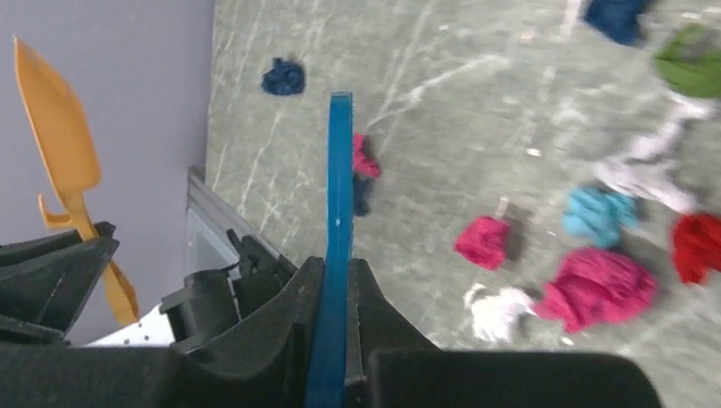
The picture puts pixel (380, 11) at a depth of 43.6 cm.
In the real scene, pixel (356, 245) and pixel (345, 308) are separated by 41.1 cm, point to point.
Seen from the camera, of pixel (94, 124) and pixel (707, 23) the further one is pixel (94, 124).
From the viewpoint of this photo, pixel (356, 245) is 51.3 cm away.
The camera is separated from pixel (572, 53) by 31.7 cm.
